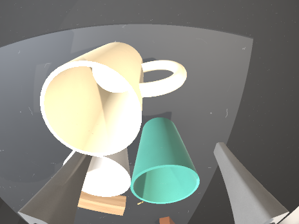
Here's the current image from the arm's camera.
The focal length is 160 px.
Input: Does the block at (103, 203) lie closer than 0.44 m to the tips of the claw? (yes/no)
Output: yes
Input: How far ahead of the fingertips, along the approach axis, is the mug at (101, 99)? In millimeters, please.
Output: That'd be 58 mm.
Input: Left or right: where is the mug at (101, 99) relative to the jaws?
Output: Pretty sure it's left.
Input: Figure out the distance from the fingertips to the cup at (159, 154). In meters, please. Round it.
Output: Distance is 0.02 m.
